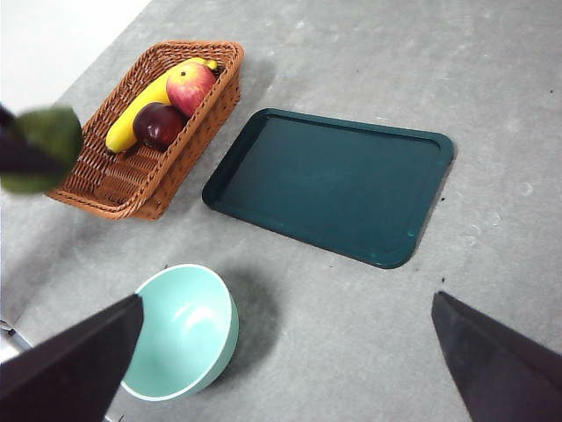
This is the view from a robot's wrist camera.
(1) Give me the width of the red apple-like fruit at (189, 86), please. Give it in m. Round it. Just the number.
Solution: 0.07
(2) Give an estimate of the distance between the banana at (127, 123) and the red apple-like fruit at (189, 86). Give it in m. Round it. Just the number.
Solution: 0.11
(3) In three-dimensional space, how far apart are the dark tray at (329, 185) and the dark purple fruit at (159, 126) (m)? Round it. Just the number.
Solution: 0.24
